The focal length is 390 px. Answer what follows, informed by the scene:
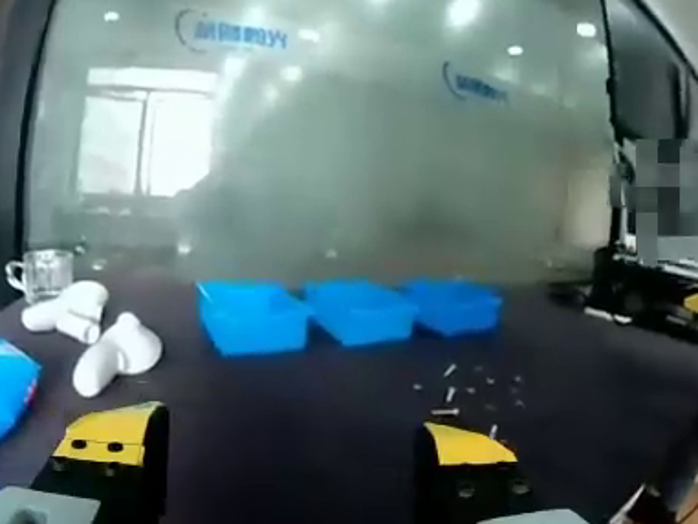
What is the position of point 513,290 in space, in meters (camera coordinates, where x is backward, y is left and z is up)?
(-0.996, -0.454, -0.078)

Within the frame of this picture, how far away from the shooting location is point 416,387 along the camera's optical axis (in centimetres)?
40.6

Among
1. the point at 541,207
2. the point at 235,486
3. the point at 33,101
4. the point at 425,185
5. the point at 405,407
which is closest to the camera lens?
the point at 235,486

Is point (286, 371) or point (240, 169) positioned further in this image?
point (240, 169)

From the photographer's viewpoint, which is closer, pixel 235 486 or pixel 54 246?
pixel 235 486

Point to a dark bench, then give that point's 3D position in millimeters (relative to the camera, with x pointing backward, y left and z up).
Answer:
(303, 466), at (-254, 29, -149)

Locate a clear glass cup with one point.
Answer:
[39,272]

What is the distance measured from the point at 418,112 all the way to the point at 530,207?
49.5 cm

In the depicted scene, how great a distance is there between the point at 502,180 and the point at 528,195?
0.13m

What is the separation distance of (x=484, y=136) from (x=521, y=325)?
561 mm

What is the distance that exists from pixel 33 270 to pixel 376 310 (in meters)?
0.49

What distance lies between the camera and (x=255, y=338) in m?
0.45

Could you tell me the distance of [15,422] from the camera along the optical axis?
18.9 cm

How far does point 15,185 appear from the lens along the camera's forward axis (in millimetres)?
509

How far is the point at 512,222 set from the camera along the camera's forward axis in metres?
1.09

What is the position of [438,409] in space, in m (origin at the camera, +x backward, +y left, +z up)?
(-0.358, -0.092, -0.144)

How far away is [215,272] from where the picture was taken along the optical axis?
0.75m

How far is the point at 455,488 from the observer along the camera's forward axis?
7.8 centimetres

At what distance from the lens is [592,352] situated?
52.5cm
